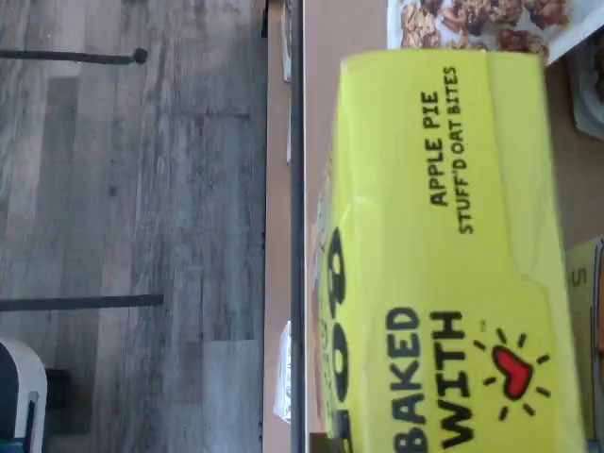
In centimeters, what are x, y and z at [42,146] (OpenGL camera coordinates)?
(-48.1, 16.2, -103.2)

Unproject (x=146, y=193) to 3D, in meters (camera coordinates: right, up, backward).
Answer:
(-0.294, 0.077, -1.027)

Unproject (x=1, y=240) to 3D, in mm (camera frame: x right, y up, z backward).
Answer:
(-526, -6, -977)

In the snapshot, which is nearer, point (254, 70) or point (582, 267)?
point (582, 267)

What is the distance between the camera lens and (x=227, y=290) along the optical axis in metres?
1.00

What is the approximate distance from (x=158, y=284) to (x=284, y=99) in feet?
1.30

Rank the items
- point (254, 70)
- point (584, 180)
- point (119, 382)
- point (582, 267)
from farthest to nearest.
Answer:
point (254, 70) > point (119, 382) > point (584, 180) > point (582, 267)

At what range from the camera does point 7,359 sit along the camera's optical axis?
0.62 meters

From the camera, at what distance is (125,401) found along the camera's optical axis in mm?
927

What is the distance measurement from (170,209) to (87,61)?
33.6cm

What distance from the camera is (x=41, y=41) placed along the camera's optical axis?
1090 mm

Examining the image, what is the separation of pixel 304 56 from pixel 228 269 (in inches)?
28.65

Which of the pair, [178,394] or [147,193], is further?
[147,193]

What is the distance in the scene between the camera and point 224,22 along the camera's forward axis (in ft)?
3.75

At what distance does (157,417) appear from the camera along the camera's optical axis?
92.6 centimetres

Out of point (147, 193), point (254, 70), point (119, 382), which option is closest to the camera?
point (119, 382)

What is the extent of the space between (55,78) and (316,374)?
3.306ft

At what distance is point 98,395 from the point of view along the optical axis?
92.5 centimetres

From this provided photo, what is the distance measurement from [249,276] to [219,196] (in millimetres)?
158

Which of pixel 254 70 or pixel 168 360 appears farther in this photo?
pixel 254 70

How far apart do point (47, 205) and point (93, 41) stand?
33.6 cm

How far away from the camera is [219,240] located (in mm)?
1019

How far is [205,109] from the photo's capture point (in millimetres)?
1086
